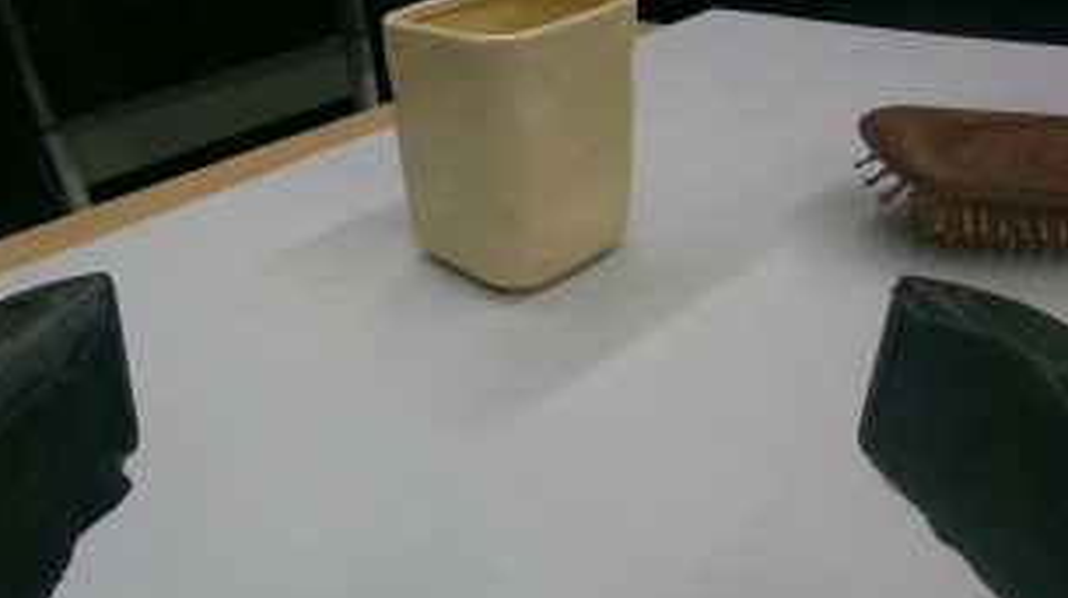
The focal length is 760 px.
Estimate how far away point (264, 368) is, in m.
0.31
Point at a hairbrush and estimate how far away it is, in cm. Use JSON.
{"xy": [1045, 176], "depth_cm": 30.9}
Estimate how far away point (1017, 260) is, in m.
0.31
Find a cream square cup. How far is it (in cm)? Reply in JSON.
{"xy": [509, 131], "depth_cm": 28.1}
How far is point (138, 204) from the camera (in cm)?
49.5
